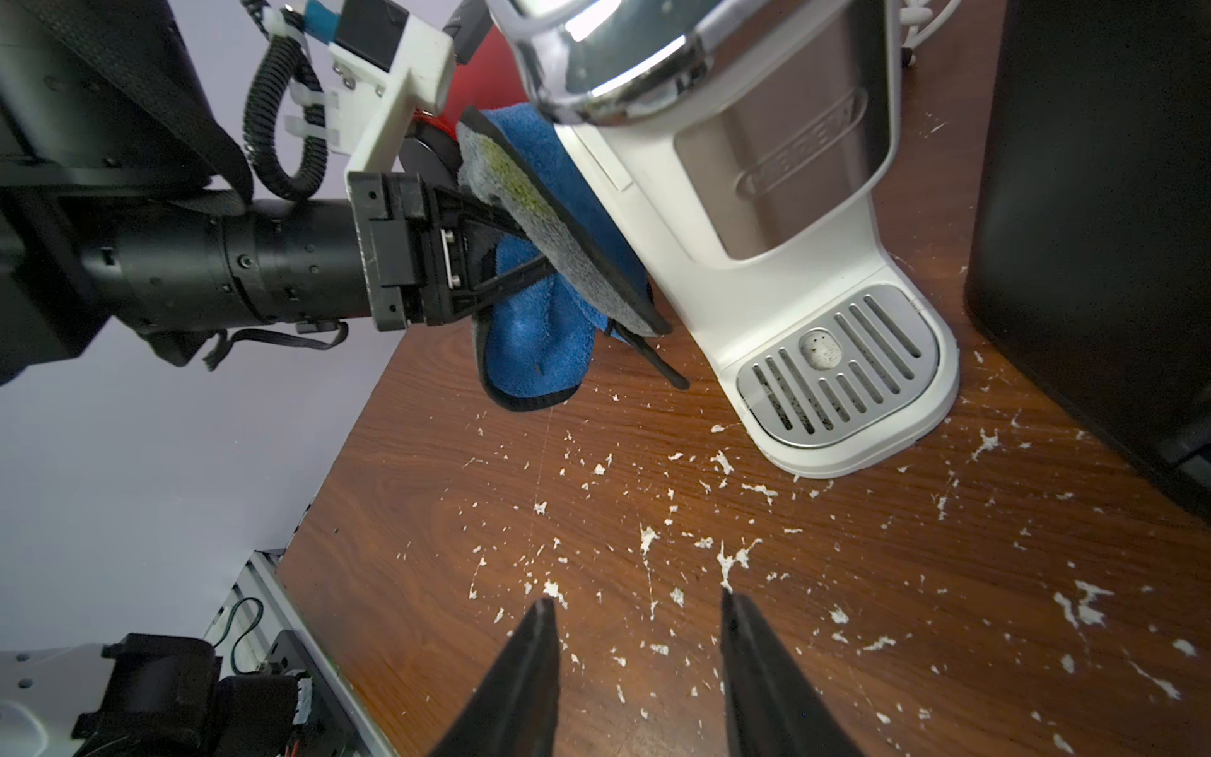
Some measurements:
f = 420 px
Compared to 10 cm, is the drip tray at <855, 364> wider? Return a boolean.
False
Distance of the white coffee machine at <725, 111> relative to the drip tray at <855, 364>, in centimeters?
16.4 cm
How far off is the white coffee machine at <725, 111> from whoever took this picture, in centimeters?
12.0 cm
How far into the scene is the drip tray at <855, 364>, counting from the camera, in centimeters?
23.4 cm
